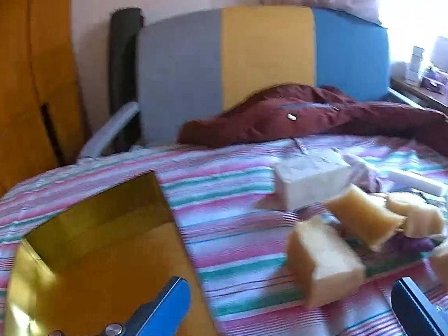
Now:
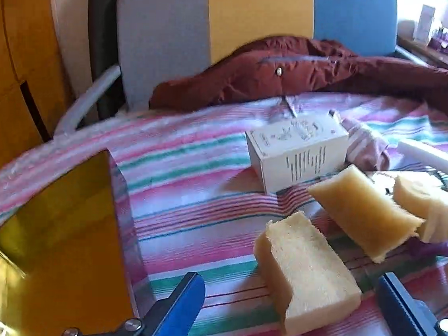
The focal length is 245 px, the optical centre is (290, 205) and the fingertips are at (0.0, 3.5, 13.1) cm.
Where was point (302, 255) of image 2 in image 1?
[321, 243]
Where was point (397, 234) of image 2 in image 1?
[387, 228]
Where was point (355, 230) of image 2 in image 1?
[357, 228]
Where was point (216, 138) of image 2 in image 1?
[243, 170]
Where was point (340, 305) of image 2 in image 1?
[349, 274]
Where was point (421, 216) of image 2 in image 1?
[403, 215]
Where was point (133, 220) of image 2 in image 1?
[179, 228]
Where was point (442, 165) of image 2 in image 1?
[424, 187]
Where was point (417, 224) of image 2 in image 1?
[400, 221]
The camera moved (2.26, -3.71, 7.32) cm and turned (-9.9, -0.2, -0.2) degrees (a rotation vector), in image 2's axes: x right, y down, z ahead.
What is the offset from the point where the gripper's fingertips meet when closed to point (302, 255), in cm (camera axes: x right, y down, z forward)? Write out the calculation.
In image 1: (321, 243)
Lens distortion: small
Corrected for the turn = (321, 243) rotated by (9.9, 0.2, 0.2) degrees = (321, 200)
Parallax in y = 200 - 255 = -55 px
Pixels from centre = 200 - 205 = -5 px
Depth = (focal length * move down - pixels from centre * move ahead) / parallax = (245 * (-3.71) - (-5) * 7.32) / (-55) = (-908.95 - (-36.6)) / (-55) = -872.35 / (-55) = 15.9 cm
Right of the camera = (x - centre x) * depth / focal length = (302 - 290) * 15.9 / 245 = 0.8 cm
Down from the camera = (y - centre y) * depth / focal length = (255 - 205) * 15.9 / 245 = 3.2 cm
From the fingertips = (right, down, depth) - fingertips = (0.8, 3.2, 15.9) - (0.0, 3.5, 13.1) = (0.8, -0.3, 2.8) cm
Between the fingers? no
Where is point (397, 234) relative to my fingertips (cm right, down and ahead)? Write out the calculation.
In image 1: (387, 228)
Lens distortion: small
Corrected for the turn = (387, 228) rotated by (9.9, 0.2, 0.2) degrees = (388, 186)
Parallax in y = 186 - 234 = -48 px
Pixels from centre = 186 - 205 = -19 px
Depth = (focal length * move down - pixels from centre * move ahead) / parallax = (245 * (-3.71) - (-19) * 7.32) / (-48) = (-908.95 - (-139.08)) / (-48) = -769.87 / (-48) = 16.0 cm
Right of the camera: about 7.5 cm
Down from the camera: about 2.0 cm
From the fingertips = (right, down, depth) - fingertips = (7.5, 2.0, 16.0) - (0.0, 3.5, 13.1) = (7.5, -1.5, 2.9) cm
Between the fingers? no
